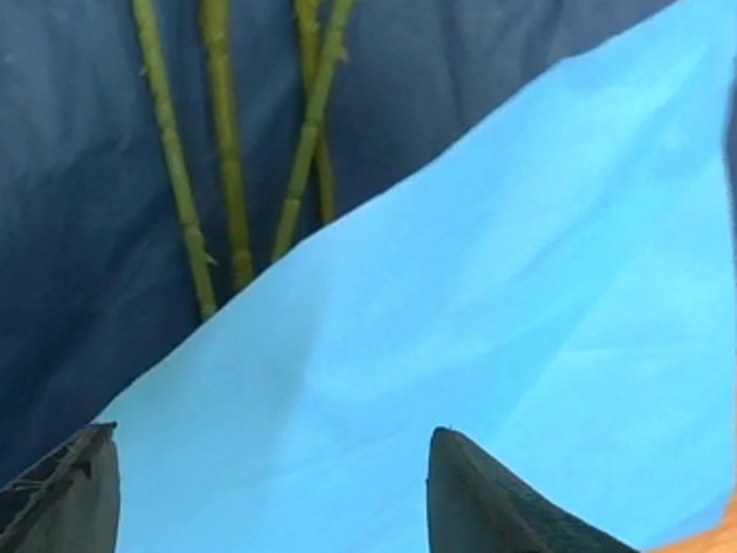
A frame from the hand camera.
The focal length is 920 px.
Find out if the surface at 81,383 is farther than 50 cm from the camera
no
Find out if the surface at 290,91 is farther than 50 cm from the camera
no
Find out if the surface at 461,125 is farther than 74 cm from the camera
no
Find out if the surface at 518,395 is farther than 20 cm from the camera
yes
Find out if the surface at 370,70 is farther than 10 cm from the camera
yes
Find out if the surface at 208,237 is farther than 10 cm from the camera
yes
